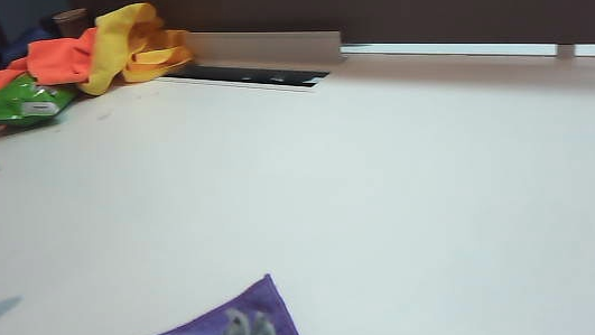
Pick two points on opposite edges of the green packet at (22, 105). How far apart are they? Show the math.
Real size ~ 9.4 cm
Edges: (20, 126), (27, 74)
Size in pixels = sqrt((27 - 20)**2 + (126 - 74)**2) = 52 px
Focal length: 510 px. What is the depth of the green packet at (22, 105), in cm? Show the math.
Depth = focal length * real size / size in pixels = 510 * 9.4 / 52 = 92.2 cm
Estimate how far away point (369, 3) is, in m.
0.79
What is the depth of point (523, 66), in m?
0.69
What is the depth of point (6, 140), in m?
0.83
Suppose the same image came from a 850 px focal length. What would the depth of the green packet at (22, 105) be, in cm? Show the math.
Depth = focal length * real size / size in pixels = 850 * 9.4 / 52 = 153.7 cm
